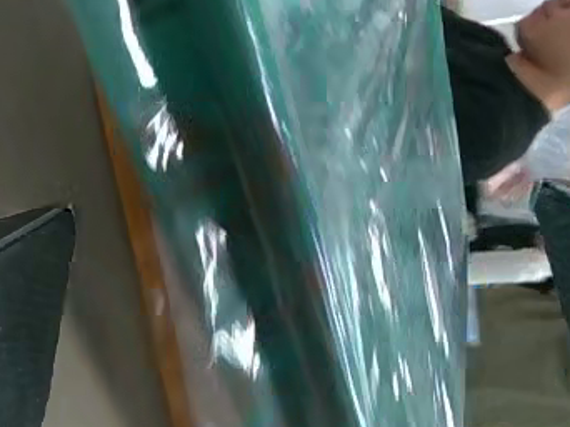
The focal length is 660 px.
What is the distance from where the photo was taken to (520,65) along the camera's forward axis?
37.62 inches

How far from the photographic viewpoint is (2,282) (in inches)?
2.95

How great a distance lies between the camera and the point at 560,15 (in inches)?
36.95

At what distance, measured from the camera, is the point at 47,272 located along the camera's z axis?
0.086 meters

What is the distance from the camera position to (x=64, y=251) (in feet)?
0.292

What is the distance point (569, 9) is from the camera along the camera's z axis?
0.935 m

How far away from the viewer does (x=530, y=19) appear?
95.3 cm

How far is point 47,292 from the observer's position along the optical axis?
0.087 metres
